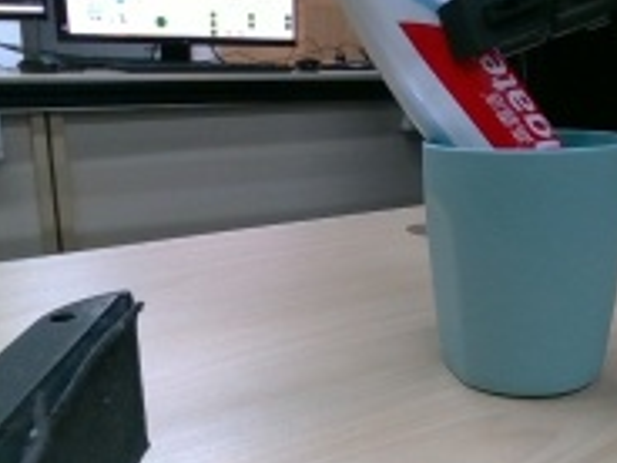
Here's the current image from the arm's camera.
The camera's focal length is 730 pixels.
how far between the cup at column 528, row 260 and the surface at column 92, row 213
Around 54.1 inches
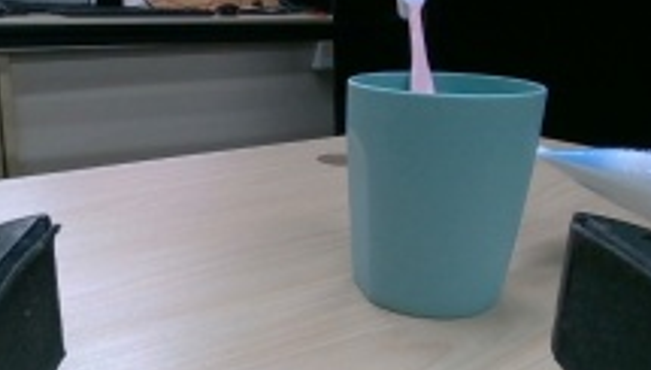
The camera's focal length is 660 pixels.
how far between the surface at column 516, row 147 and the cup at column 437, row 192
Around 1.4 inches
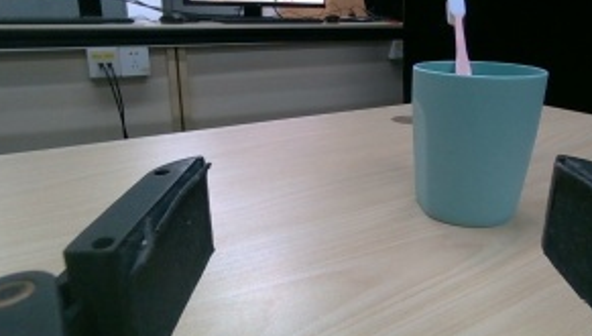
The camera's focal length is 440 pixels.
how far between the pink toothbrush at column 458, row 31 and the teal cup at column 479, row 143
Around 4.5 inches
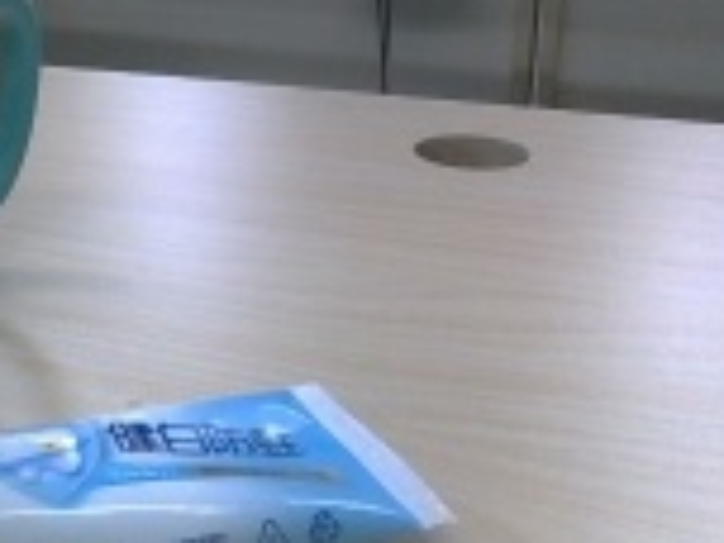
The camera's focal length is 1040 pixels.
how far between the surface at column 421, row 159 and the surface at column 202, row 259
Around 5.3 inches
